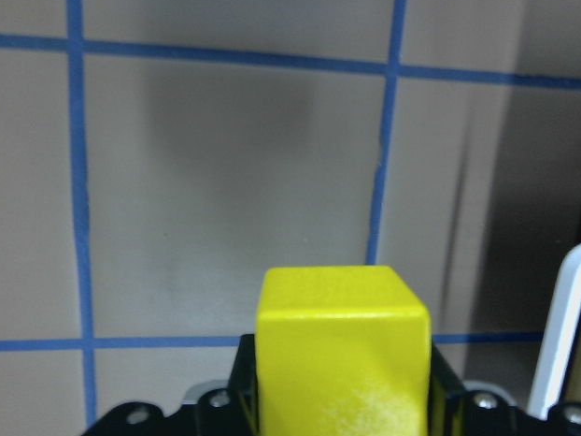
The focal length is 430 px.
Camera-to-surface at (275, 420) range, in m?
Its depth is about 0.125m.

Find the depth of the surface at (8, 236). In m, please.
Close to 0.333m.

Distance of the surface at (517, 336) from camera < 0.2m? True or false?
False.

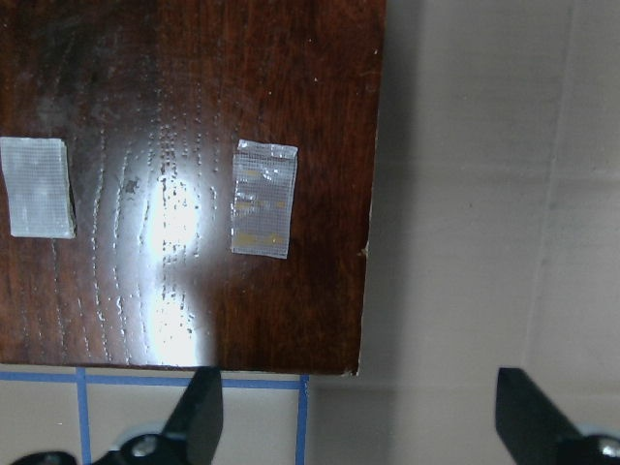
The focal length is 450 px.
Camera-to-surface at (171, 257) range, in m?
Its depth is about 0.242m.

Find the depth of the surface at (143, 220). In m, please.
Close to 0.238m.

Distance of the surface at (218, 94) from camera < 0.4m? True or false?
True.

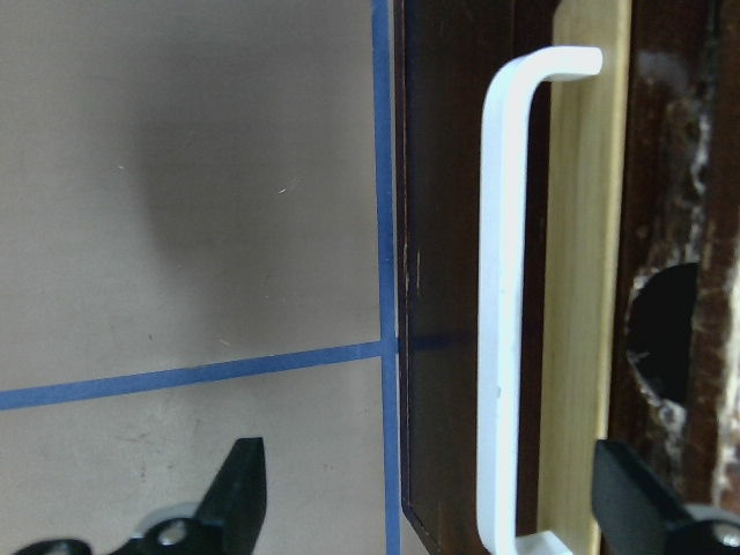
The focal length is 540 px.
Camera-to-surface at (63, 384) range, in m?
Its depth is about 0.271m.

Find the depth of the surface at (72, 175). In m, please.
Close to 0.257m.

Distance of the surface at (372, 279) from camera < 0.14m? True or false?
False.

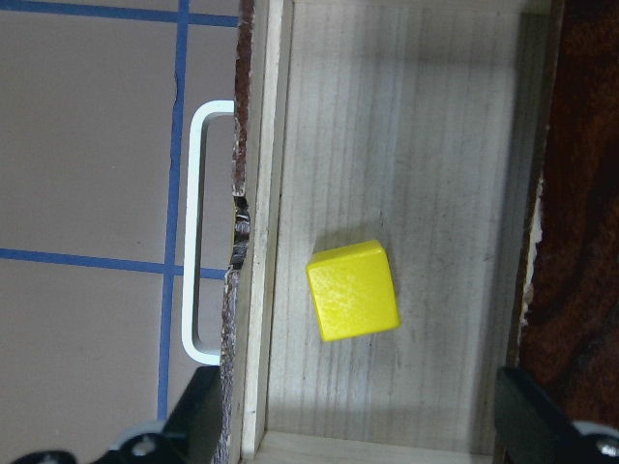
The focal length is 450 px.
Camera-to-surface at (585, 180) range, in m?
Its depth is about 0.216m.

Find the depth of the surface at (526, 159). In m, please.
Close to 0.295m.

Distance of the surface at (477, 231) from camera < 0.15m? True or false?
False.

